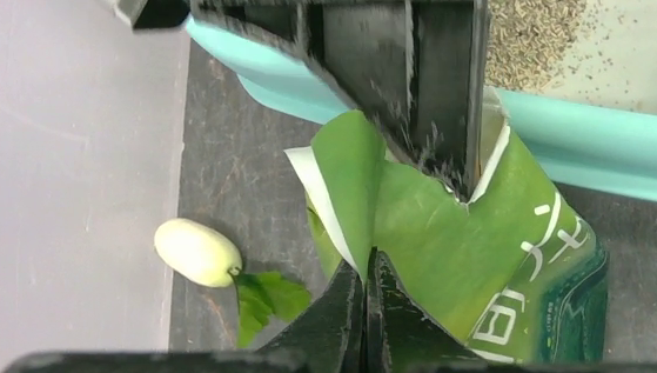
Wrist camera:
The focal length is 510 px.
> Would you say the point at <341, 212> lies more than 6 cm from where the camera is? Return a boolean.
true
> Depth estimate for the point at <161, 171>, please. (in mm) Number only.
642
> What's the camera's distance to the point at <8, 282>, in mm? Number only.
519
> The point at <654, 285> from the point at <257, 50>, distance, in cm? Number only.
31.5
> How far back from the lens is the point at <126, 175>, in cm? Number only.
60.8
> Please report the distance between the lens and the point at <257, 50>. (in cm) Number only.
35.0
